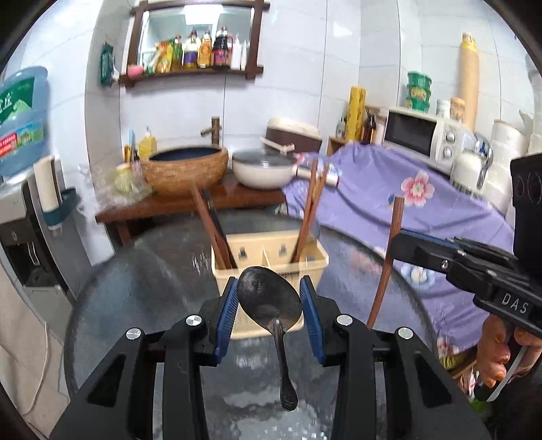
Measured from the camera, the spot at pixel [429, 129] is 66 cm away.
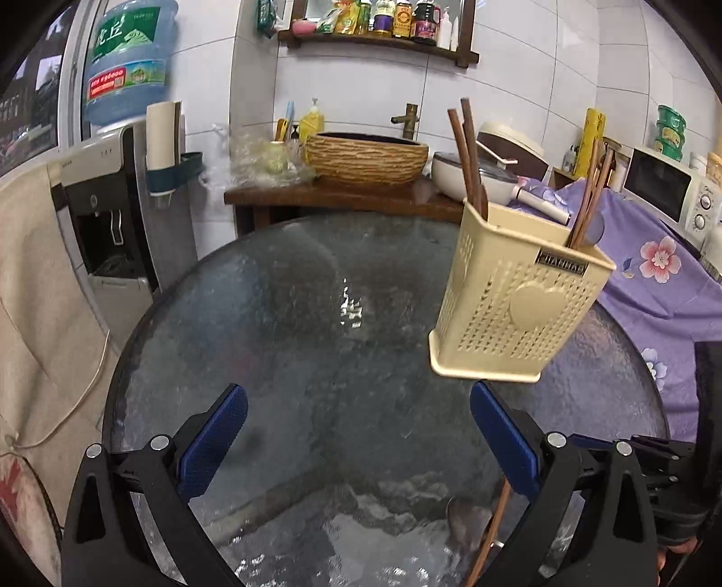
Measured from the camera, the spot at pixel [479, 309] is 21 cm away.
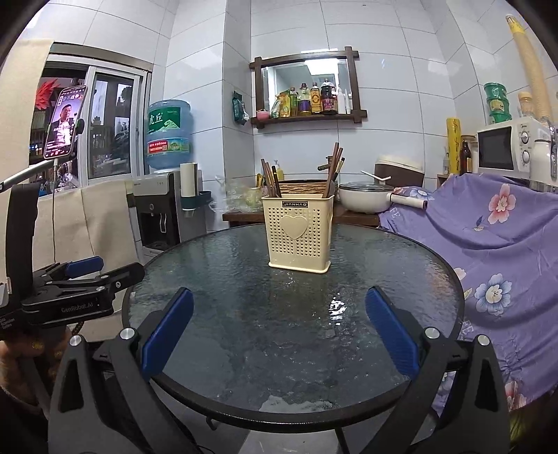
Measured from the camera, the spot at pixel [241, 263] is 50 cm away.
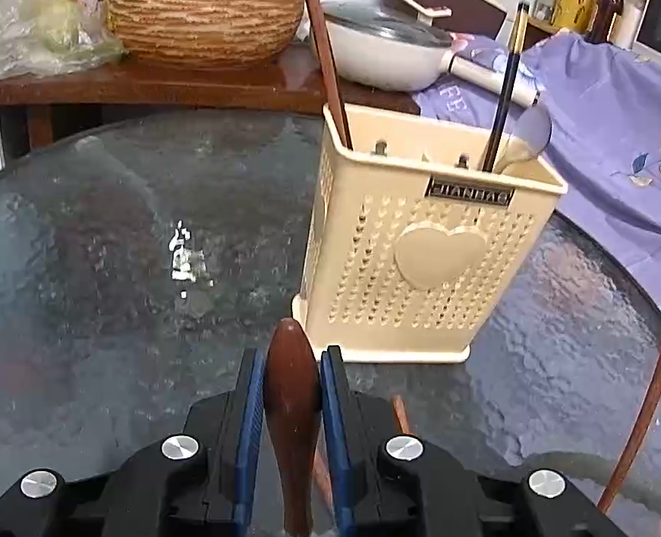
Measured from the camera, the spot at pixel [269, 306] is 35 cm away.
